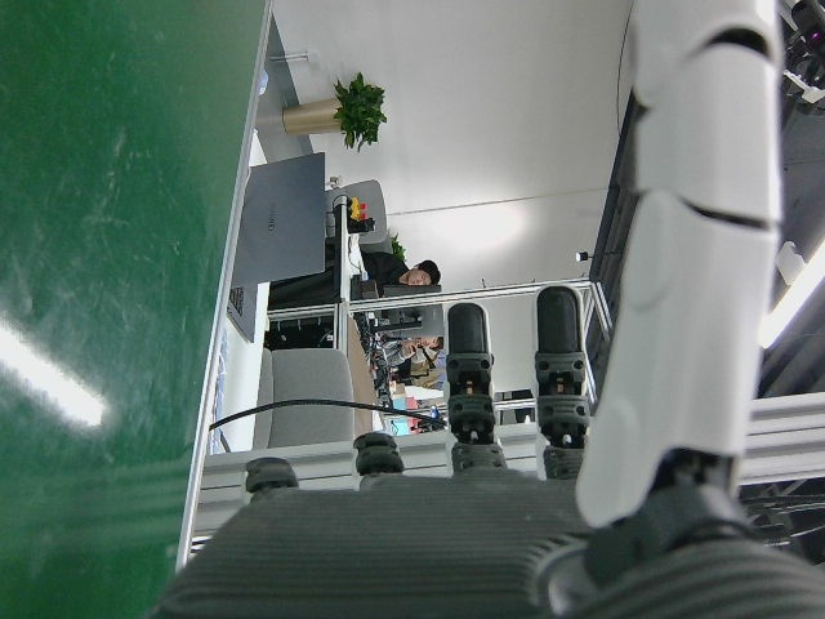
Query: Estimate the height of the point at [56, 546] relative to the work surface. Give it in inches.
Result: Around 0.0 inches
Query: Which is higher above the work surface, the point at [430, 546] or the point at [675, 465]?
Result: The point at [675, 465]
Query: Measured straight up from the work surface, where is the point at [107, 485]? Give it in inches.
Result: Around 0.0 inches
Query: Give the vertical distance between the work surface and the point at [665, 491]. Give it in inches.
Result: Around 7.0 inches
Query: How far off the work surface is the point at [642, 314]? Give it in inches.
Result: Around 7.0 inches
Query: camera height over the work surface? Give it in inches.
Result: Around 6.0 inches
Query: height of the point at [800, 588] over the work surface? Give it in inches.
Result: Around 7.4 inches
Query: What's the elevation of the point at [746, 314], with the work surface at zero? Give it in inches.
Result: Around 7.5 inches
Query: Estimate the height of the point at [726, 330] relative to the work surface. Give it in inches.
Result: Around 7.4 inches
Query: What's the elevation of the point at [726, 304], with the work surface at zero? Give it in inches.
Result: Around 7.4 inches
